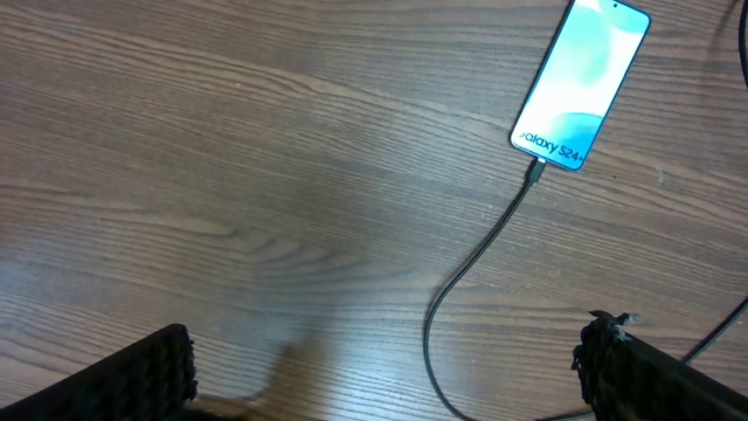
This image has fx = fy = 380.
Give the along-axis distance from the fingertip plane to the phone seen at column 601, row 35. The axial distance from the jaws to the phone seen at column 601, row 35 is 12.4 in.
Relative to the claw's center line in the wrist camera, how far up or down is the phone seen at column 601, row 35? From the hand camera's perspective, the phone seen at column 601, row 35 is offset from the gripper centerline by 2.6 in up.
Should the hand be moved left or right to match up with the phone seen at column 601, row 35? The side of the gripper that the phone seen at column 601, row 35 is on is the right.
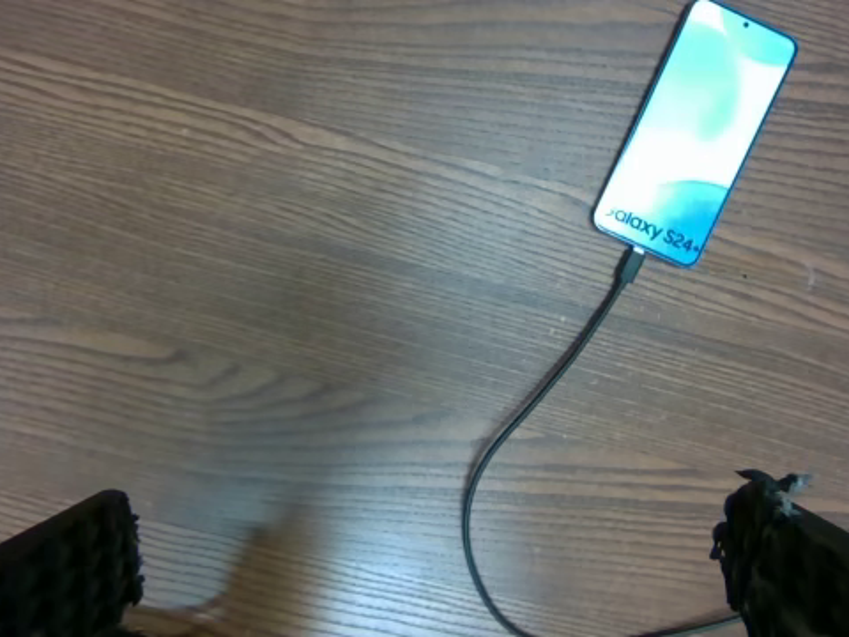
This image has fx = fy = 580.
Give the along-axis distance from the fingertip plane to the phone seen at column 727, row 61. The axial distance from the jaws to the phone seen at column 727, row 61 is 12.8 in.
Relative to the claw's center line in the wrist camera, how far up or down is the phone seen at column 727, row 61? From the hand camera's perspective, the phone seen at column 727, row 61 is offset from the gripper centerline by 2.4 in up.
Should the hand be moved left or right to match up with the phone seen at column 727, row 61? The side of the gripper that the phone seen at column 727, row 61 is on is the right.
